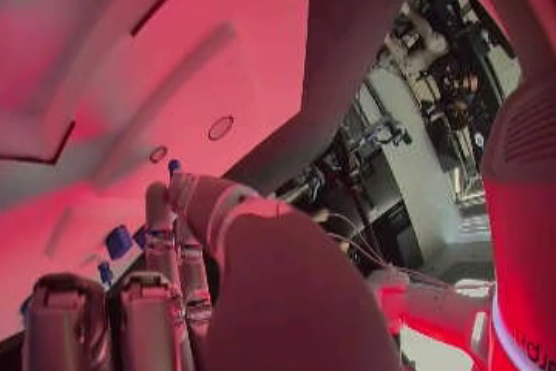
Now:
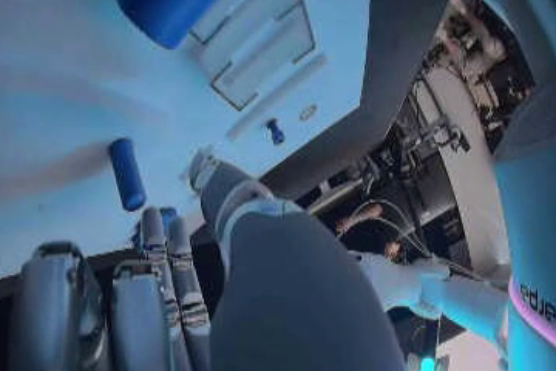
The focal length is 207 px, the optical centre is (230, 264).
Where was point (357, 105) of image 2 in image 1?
[297, 111]
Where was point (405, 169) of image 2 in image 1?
[354, 173]
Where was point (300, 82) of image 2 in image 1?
[190, 81]
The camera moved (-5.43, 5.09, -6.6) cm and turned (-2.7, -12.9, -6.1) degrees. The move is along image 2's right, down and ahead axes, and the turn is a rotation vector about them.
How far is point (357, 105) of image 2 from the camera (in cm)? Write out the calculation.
Match in image 1: (297, 111)
Lens distortion: too large to triangulate
Depth by eye ~ 24.7 cm
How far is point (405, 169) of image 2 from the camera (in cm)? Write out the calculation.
Match in image 1: (354, 173)
Lens distortion: too large to triangulate
Depth by eye ~ 51.6 cm
